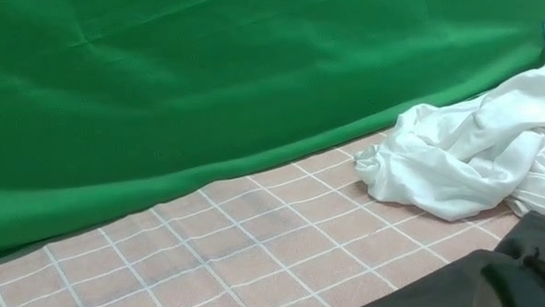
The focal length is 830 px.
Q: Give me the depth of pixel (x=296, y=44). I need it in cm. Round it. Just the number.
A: 78
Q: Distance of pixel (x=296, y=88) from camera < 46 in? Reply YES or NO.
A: YES.
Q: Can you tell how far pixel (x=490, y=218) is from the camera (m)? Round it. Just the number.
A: 0.63
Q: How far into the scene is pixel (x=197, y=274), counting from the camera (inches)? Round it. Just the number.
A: 24
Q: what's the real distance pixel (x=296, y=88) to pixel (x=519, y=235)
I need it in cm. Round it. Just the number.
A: 31
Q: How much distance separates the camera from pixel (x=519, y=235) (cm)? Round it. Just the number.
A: 53
